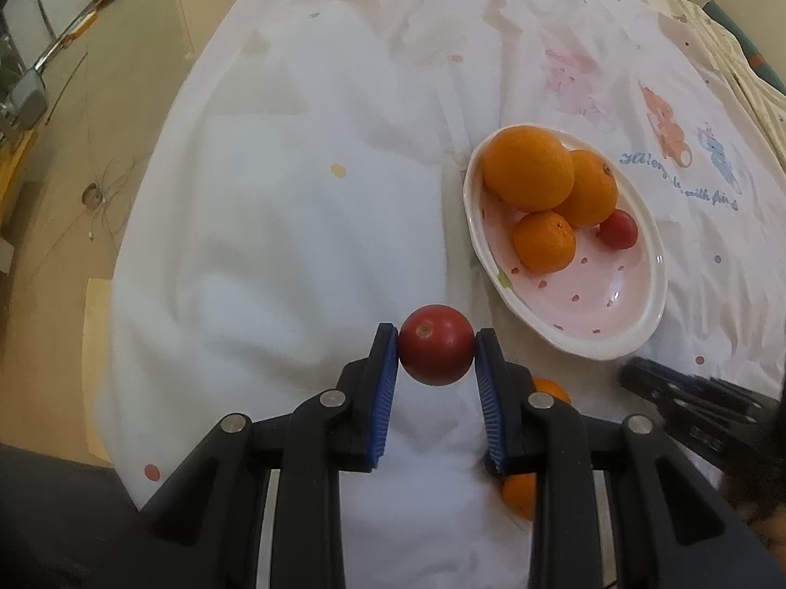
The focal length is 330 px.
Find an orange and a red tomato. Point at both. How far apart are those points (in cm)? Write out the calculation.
Orange: pixel (528, 168), depth ≈ 19.2 cm
Red tomato: pixel (437, 339), depth ≈ 11.0 cm
Offset across the image ≈ 9.8 cm
Depth offset = 19.2 - 11.0 = 8.2 cm
Total distance = √(offset across the image² + depth offset²) = √(9.8² + 8.2²) = 12.8 cm
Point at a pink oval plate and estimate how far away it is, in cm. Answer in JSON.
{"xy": [600, 307], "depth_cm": 23.6}
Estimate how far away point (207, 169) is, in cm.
17.0
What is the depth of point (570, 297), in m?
0.233
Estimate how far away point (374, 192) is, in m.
0.194
